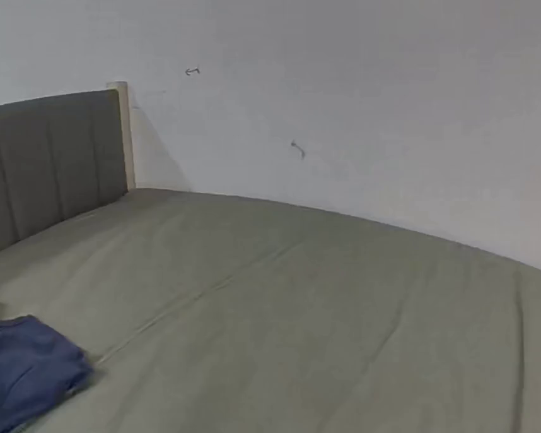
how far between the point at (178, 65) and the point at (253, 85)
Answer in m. 0.256 m
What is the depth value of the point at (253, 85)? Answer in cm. 102.3 cm
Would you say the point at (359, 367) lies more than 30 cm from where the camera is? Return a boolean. true
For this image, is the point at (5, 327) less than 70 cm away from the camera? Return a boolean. true
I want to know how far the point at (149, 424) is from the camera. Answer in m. 0.304 m
